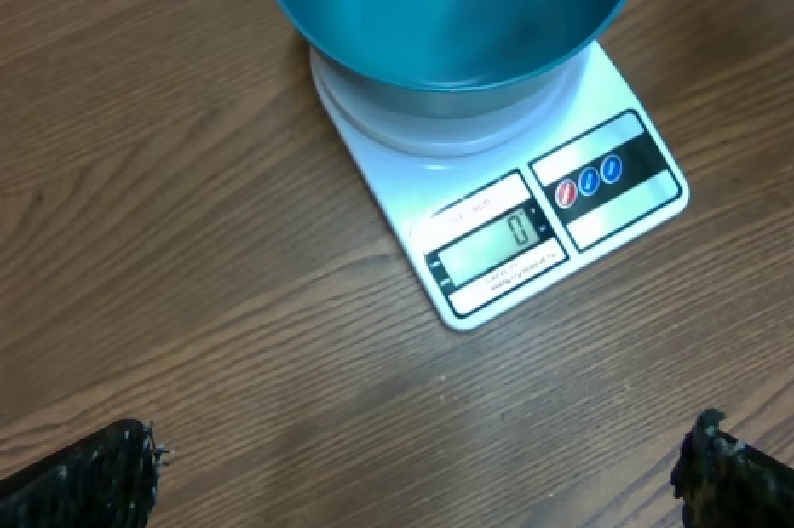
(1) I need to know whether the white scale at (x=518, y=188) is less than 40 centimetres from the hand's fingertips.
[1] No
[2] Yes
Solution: 2
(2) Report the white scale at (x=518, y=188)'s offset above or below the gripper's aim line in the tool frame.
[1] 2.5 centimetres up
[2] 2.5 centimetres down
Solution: 2
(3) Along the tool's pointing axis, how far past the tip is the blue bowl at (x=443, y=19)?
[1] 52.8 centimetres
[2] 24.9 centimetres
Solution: 2
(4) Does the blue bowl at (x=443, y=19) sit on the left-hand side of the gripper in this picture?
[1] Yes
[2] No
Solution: 2
